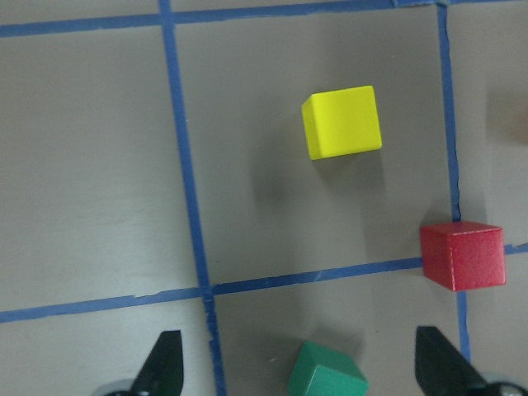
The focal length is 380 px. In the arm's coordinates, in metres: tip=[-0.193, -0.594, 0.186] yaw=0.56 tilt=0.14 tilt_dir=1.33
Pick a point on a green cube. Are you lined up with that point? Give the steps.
Green cube: pixel (325, 371)
Going straight down, the gripper lands at: (261, 259)
Error right in the picture: about 0.047 m
Error up in the picture: about -0.085 m
Picture right, in the arm's axes = (cos(yaw), sin(yaw)) = (cos(0.56), sin(0.56)) = (0.847, 0.531)
Picture up, in the arm's axes = (-sin(yaw), cos(yaw)) = (-0.531, 0.847)
Move = error right * picture right + error up * picture up = 0.047 * (0.847, 0.531) + (-0.085) * (-0.531, 0.847) = (0.085, -0.047) m
Target = tip + move = (-0.193, -0.594) + (0.085, -0.047) = (-0.108, -0.641) m
Distance to move = sqrt(0.085^2 + (-0.047)^2) = 0.097 m
Lined up (within 0.02 m)? 0.097 >= 0.02, so no
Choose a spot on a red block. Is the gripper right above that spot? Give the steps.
Red block: pixel (463, 253)
Going straight down, the gripper lands at: (261, 259)
Error right in the picture: about 0.164 m
Error up in the picture: about 0.007 m
Picture right, in the arm's axes = (cos(yaw), sin(yaw)) = (cos(0.56), sin(0.56)) = (0.847, 0.531)
Picture up, in the arm's axes = (-sin(yaw), cos(yaw)) = (-0.531, 0.847)
Move = error right * picture right + error up * picture up = 0.164 * (0.847, 0.531) + 0.007 * (-0.531, 0.847) = (0.135, 0.093) m
Target = tip + move = (-0.193, -0.594) + (0.135, 0.093) = (-0.058, -0.501) m
Distance to move = sqrt(0.135^2 + 0.093^2) = 0.164 m
Lined up (within 0.02 m)? 0.164 >= 0.02, so no
